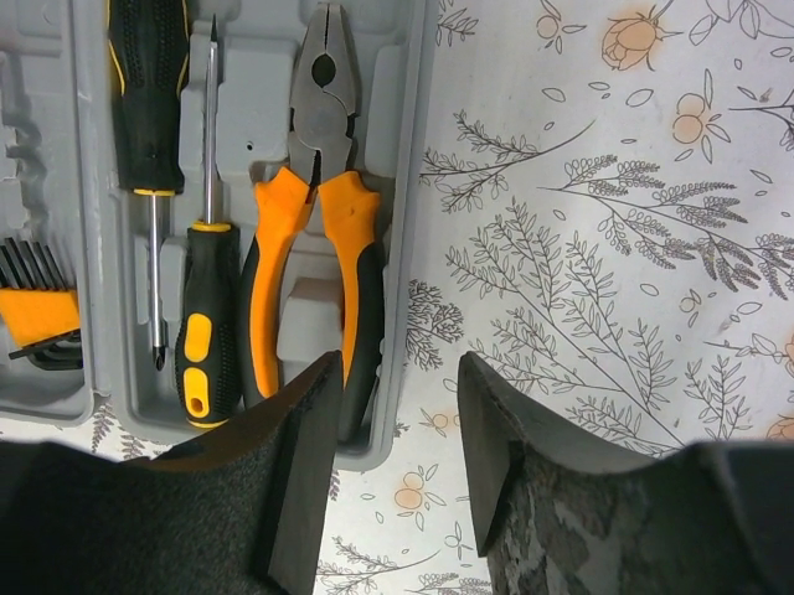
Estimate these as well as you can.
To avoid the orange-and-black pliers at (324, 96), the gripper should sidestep right.
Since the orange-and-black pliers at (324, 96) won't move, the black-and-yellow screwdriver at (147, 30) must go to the right in the image to meet it.
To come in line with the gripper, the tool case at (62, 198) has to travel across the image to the right.
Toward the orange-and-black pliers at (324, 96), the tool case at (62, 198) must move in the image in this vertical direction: up.
